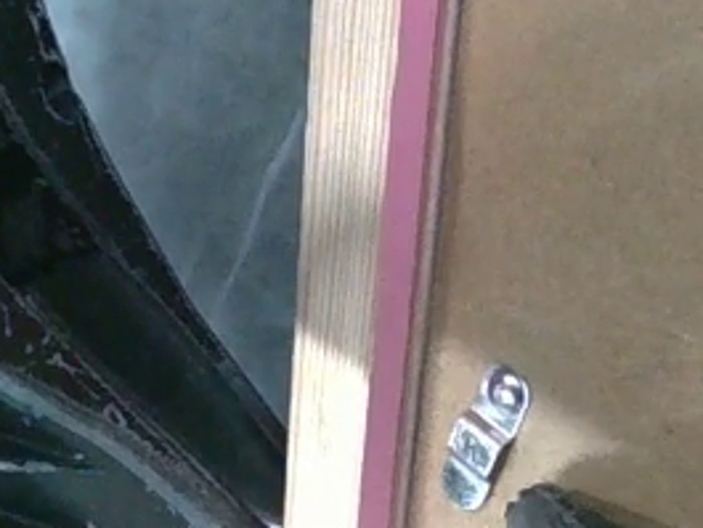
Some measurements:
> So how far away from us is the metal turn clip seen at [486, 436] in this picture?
6.2 in
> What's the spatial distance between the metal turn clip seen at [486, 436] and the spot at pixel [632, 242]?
1.4 in
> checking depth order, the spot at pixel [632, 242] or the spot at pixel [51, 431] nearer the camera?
The spot at pixel [632, 242]
